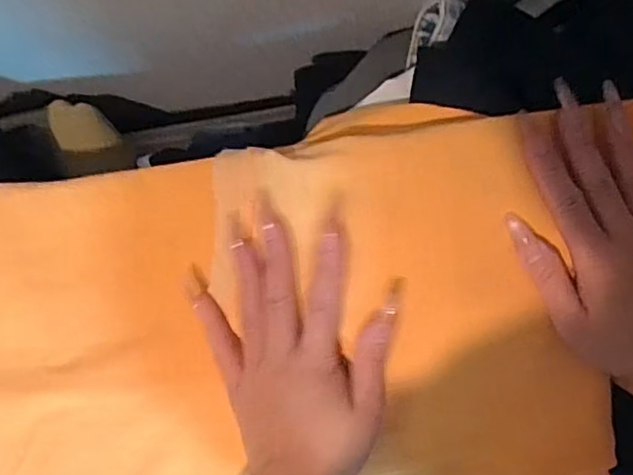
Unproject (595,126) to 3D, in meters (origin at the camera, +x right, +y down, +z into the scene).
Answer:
(0.155, -0.061, 0.297)

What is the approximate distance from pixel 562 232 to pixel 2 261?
0.31 m

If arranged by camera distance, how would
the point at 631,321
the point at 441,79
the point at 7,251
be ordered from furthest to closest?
the point at 7,251 → the point at 441,79 → the point at 631,321

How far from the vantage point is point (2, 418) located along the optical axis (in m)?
0.36

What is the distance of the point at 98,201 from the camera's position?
0.35m

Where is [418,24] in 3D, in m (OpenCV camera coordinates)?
(0.063, -0.125, 0.345)

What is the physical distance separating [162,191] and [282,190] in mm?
79

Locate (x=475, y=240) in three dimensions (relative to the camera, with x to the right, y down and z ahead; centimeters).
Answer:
(8.9, 0.2, 30.1)

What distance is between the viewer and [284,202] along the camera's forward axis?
31.5 centimetres

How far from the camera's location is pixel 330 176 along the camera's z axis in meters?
0.30

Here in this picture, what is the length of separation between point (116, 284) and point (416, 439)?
20.0 centimetres

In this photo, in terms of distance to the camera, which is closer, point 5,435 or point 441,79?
point 441,79

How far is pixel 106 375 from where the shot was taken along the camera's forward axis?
357mm

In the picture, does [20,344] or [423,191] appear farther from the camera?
[20,344]

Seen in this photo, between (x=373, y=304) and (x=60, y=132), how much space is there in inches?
9.43

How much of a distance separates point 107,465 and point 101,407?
0.126 feet

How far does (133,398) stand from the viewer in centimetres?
35.8

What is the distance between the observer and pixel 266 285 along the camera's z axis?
32.2 centimetres

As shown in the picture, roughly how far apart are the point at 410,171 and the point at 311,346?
10.9 cm

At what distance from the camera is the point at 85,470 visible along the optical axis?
14.19 inches

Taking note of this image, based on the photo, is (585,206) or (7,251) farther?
(7,251)

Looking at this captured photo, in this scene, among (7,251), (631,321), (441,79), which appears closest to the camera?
(631,321)

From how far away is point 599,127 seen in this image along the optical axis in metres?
0.30
